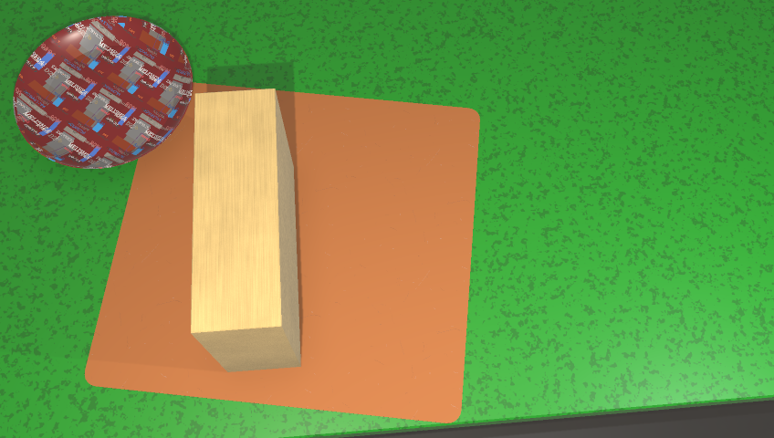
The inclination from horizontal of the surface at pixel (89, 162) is 40 deg.
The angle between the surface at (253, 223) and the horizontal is 0 deg.
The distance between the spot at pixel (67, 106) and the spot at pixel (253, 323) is 44 centimeters.
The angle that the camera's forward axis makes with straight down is 22 deg.
